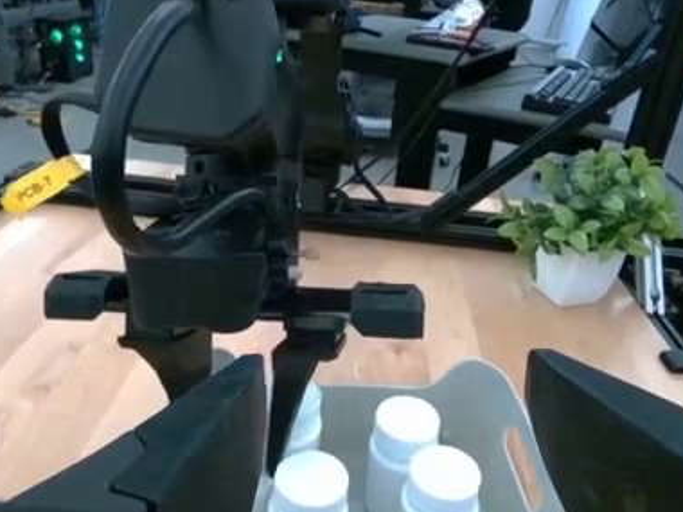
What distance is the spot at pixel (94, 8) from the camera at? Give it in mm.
4841 mm.

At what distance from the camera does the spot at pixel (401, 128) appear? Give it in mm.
Roughly 1159 mm.

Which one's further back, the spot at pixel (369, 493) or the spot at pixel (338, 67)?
The spot at pixel (338, 67) lies farther out.

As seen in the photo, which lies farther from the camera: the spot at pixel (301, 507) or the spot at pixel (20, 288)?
I think the spot at pixel (20, 288).

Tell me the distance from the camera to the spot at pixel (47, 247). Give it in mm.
Estimated at 610 mm.

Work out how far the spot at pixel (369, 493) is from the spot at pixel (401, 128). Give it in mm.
My estimate is 912 mm.

